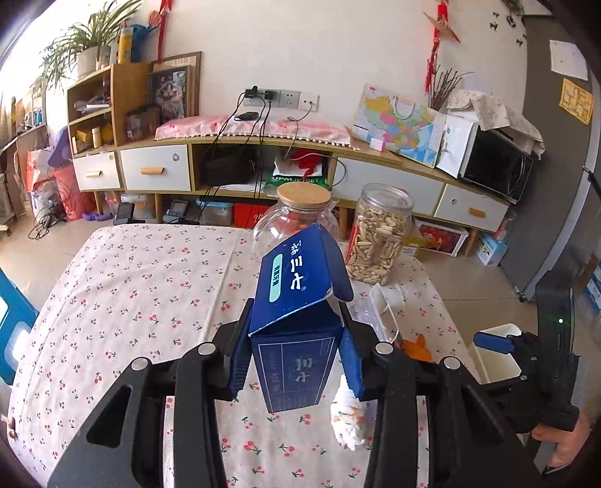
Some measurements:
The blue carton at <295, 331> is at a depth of 8.6 cm.
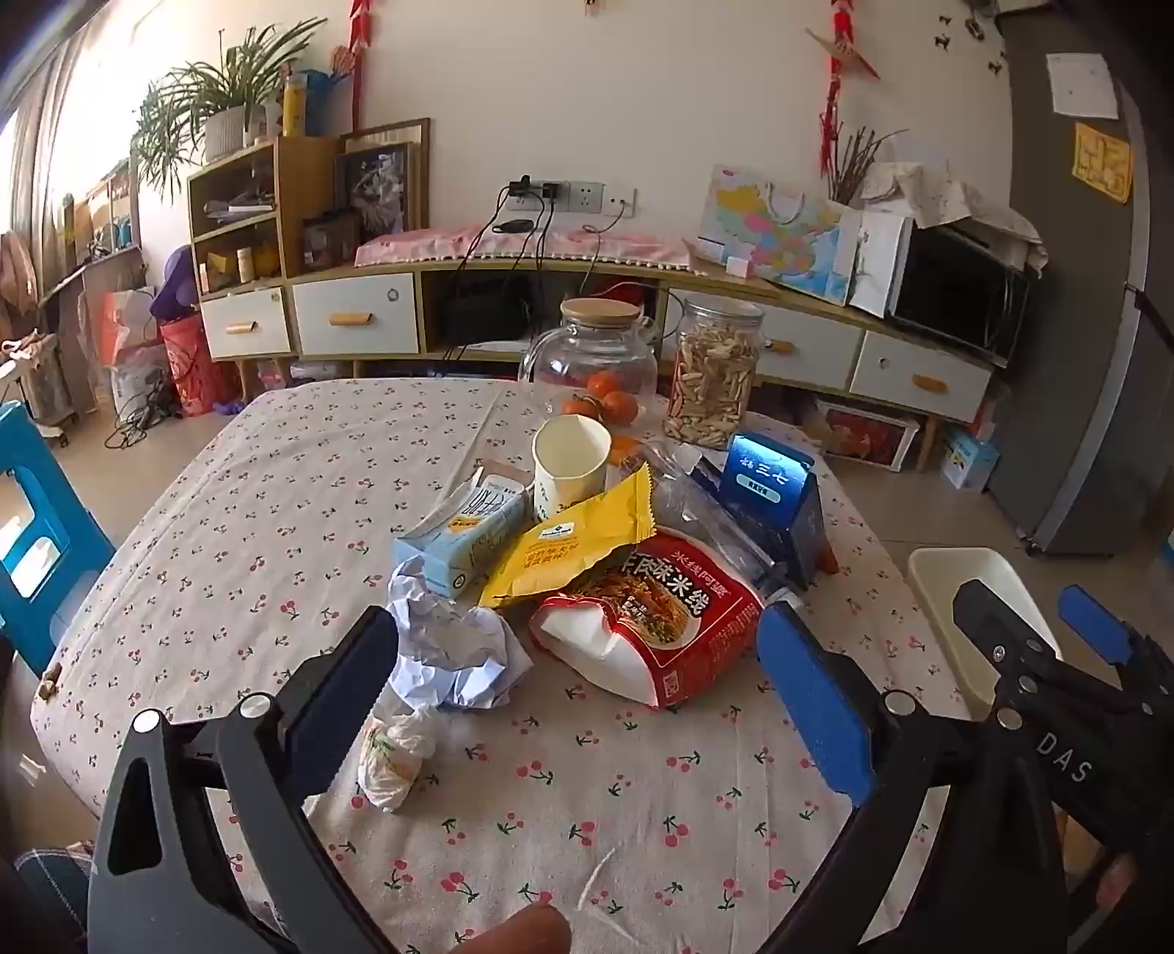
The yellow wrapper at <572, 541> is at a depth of 26.1 cm.
